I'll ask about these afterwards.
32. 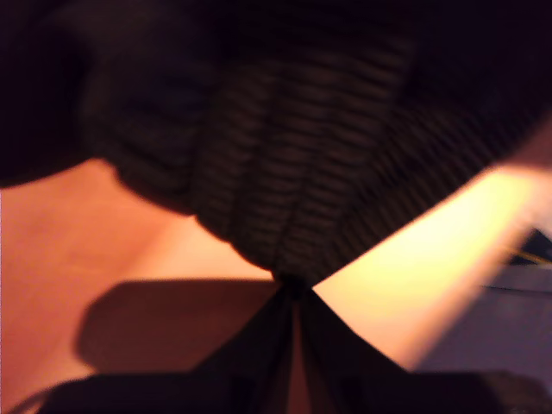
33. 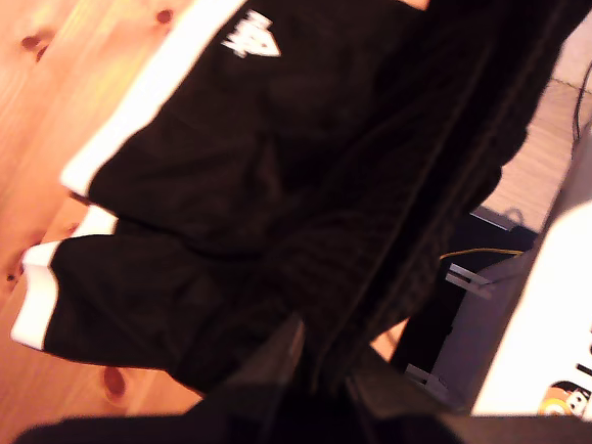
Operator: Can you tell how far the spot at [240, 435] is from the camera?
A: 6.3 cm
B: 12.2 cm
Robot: A
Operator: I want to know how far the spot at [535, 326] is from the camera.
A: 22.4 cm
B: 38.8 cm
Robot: B
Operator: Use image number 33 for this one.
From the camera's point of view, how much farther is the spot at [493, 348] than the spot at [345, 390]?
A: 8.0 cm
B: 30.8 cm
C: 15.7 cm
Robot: B
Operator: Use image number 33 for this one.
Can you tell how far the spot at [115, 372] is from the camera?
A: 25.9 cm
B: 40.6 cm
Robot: B
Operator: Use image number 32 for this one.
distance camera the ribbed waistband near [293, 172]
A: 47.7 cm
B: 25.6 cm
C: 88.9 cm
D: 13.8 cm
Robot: D
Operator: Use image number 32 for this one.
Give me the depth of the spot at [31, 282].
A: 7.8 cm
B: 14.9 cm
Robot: B
